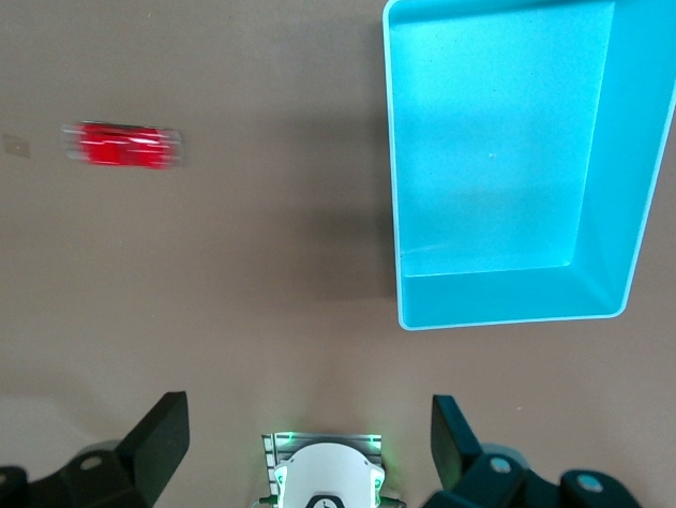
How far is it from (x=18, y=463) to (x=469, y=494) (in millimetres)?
921

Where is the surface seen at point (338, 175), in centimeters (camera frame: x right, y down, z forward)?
(0.0, -9.2, 48.5)

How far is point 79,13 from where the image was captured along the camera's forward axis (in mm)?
425

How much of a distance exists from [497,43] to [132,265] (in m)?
0.509

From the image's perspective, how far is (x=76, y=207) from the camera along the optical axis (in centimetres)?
51.6

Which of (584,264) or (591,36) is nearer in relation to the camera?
(591,36)

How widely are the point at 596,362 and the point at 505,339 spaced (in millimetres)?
140

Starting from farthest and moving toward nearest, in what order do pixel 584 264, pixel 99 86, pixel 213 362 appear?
pixel 213 362 > pixel 584 264 > pixel 99 86

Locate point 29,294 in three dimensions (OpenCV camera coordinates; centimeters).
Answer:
(-43.0, 5.6, 57.5)

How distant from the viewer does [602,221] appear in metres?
0.452

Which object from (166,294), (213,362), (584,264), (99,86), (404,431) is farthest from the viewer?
(404,431)

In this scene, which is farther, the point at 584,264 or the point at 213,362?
the point at 213,362

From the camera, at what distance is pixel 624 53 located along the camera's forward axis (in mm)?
398

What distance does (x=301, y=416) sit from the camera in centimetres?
64.9

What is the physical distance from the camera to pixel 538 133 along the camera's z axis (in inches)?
17.96

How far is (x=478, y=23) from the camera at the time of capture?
16.28 inches

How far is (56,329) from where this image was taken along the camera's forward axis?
1.964 feet

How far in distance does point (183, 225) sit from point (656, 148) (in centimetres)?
50.8

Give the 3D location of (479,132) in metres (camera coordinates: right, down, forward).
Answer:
(0.157, -0.136, 0.459)

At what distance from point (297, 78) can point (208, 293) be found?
29.8 cm

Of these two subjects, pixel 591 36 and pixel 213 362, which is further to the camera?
pixel 213 362

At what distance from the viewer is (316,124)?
46.1 centimetres

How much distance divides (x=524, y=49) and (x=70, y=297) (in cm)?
64.4
